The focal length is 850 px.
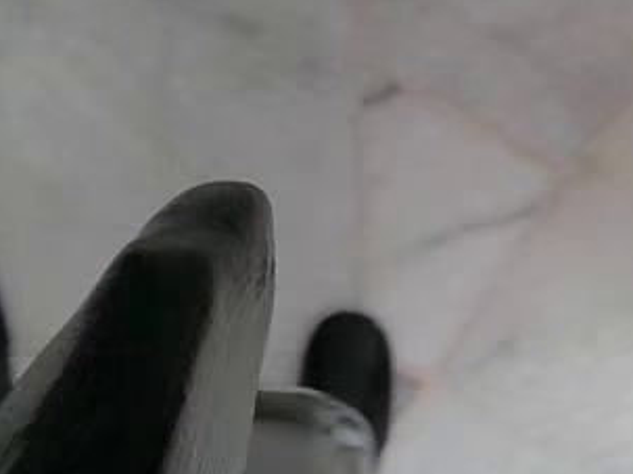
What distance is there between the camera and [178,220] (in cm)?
8.1

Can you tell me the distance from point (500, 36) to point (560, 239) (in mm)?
163

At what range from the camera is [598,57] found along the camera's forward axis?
642mm

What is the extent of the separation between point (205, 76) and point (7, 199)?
18.8 centimetres

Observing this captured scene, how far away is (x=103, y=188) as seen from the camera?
69.0 cm

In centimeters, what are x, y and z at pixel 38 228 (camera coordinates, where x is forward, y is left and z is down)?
(69.8, 22.2, -0.8)

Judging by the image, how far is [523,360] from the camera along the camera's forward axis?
650 mm

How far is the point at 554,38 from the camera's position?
0.65 metres

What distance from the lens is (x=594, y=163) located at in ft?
2.11

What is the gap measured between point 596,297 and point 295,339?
0.756 ft

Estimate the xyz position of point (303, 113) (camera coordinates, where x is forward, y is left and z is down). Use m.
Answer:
(0.669, 0.011, -0.097)

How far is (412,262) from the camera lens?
65.9 cm

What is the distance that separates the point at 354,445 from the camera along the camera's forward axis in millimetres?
321

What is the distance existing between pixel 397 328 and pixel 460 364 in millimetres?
54

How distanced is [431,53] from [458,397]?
0.866 ft

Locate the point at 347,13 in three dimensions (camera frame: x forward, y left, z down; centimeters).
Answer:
(66.3, -2.4, -17.6)

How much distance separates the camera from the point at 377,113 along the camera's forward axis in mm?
661

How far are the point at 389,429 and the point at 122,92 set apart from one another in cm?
33.6
